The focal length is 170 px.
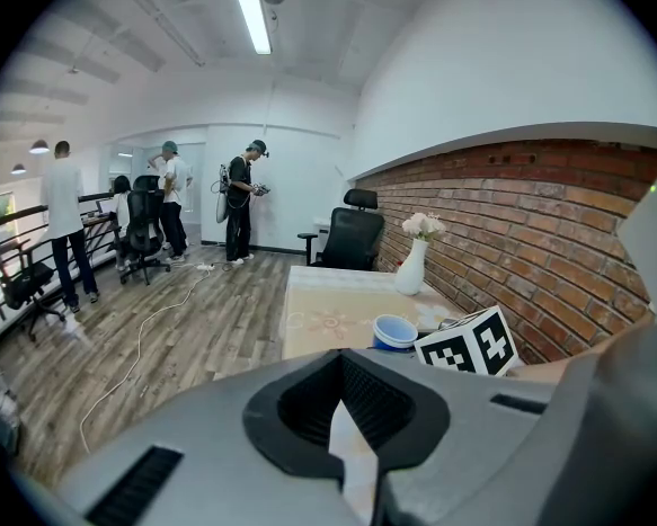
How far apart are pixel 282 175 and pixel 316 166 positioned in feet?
1.885

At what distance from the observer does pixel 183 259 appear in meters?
2.060

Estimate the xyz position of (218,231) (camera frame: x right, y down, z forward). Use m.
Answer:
(-2.017, -0.581, 2.802)

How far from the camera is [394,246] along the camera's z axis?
4.281 feet

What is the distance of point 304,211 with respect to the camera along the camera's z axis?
2.837m

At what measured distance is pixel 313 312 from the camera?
42.0 cm

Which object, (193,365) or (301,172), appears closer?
(193,365)

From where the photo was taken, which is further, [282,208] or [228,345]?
[282,208]

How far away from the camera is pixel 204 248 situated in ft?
8.803

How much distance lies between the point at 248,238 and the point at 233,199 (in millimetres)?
655

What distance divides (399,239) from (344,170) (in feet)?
6.519

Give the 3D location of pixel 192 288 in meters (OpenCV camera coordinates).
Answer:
(-1.497, 0.277, 1.585)

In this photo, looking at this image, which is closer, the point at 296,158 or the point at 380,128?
the point at 380,128

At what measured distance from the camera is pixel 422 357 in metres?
0.168

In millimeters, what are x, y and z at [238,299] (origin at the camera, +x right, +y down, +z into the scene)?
(-918, 363, 1605)

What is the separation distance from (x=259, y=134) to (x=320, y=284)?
299.3cm

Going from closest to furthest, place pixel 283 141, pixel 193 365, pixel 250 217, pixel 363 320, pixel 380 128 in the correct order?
pixel 363 320
pixel 193 365
pixel 380 128
pixel 283 141
pixel 250 217

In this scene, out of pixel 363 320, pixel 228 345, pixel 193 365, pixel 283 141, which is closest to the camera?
pixel 363 320

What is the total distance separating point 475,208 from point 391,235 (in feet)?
2.547

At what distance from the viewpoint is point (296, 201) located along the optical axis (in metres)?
2.770

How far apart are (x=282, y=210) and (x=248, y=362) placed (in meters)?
2.408

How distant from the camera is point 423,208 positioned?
991mm

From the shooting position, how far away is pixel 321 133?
2404mm
